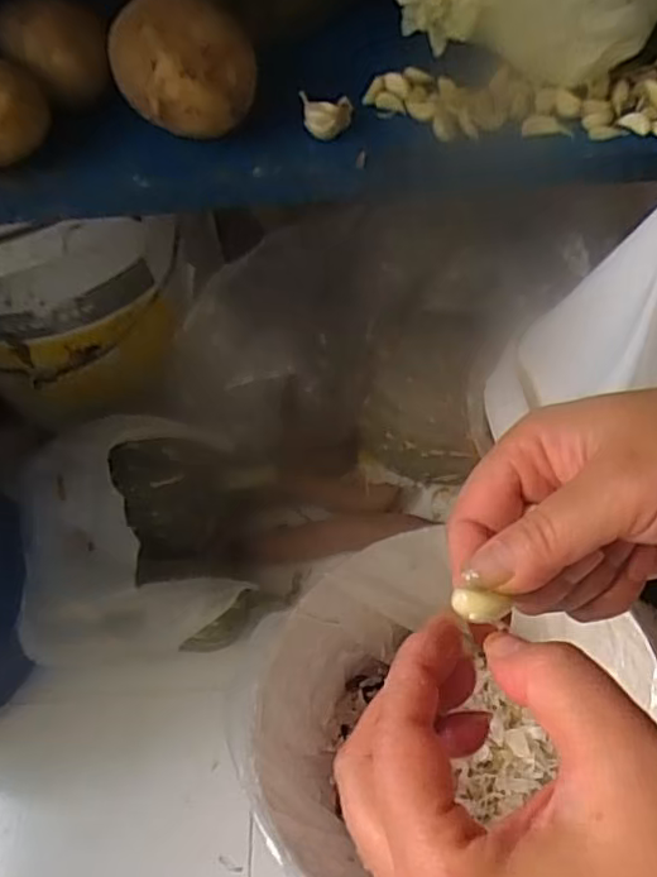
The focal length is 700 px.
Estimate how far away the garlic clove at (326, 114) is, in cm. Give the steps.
Opposite edges: (302, 112), (354, 112)
Actual span: about 3.2 cm
Apparent span = 354 - 302 = 52 px
Distance from the camera = focal length * actual span / apparent span = 700 * 3.2 / 52 = 43.1 cm
